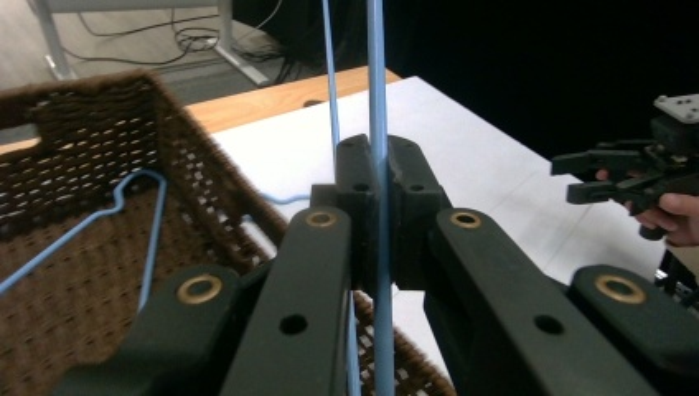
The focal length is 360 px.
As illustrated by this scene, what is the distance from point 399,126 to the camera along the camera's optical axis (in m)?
0.58

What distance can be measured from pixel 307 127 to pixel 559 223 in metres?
0.38

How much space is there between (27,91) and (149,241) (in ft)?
0.47

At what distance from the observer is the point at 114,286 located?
0.938 feet

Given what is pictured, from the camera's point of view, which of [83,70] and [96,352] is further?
[83,70]

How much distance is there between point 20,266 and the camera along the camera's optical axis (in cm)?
27.8

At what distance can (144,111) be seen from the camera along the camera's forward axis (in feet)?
1.07

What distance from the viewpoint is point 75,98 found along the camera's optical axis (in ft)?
0.91

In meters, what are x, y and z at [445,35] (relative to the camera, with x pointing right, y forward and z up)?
(0.356, 1.314, 0.600)

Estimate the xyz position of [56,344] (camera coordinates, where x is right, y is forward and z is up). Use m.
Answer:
(-0.204, 0.248, -0.102)

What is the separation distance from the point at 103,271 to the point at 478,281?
32.5 centimetres

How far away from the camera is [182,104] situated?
0.29 meters

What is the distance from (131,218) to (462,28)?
1262 millimetres

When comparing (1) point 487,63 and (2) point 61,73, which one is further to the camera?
(2) point 61,73

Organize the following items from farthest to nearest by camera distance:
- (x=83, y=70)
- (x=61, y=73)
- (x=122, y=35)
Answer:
(x=122, y=35) > (x=83, y=70) > (x=61, y=73)

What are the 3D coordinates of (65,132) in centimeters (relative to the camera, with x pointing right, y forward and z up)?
(-23.2, 29.0, 5.3)

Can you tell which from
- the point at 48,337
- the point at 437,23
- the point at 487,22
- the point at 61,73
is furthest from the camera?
the point at 61,73

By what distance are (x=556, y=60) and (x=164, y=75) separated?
1.64m

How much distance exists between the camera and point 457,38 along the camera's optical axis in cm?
128.3

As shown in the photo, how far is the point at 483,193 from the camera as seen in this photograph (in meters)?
0.50

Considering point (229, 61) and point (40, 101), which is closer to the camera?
point (40, 101)

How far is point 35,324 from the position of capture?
253 millimetres

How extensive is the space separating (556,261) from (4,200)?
0.56 m
